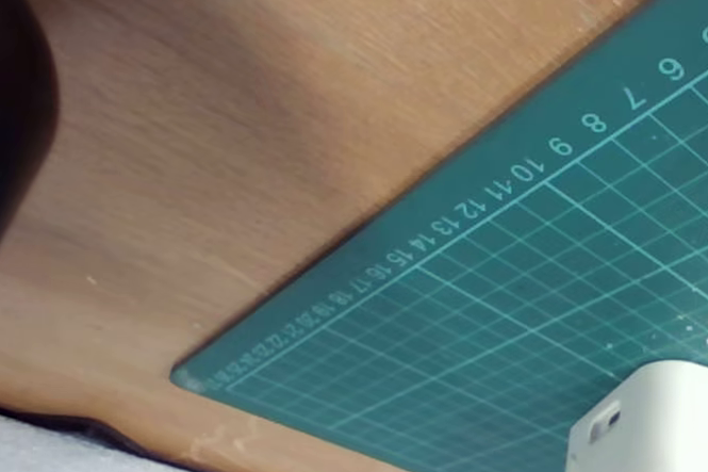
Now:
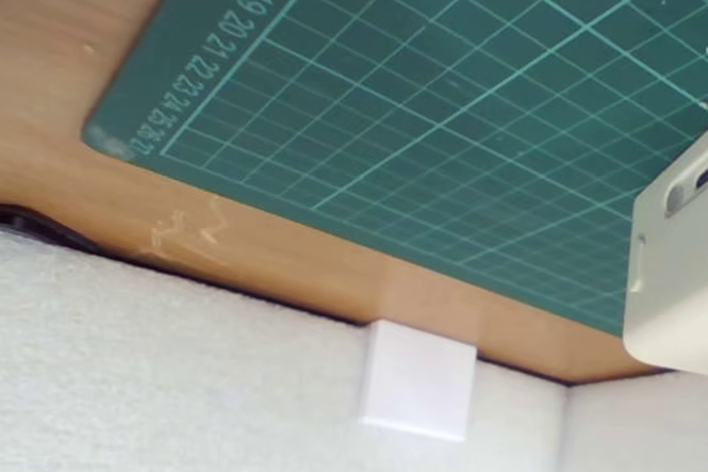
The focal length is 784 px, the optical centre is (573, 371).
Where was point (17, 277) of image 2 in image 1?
out of view
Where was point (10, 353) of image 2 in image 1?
out of view
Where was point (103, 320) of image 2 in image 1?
out of view
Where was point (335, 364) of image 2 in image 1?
out of view
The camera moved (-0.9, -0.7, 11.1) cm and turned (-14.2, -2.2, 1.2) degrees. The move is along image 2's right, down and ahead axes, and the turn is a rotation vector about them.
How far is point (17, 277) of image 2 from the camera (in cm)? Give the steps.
In image 1: out of view, so can't triangulate
Estimated depth: about 39.5 cm
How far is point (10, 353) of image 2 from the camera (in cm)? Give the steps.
In image 1: out of view, so can't triangulate
Estimated depth: about 39.0 cm
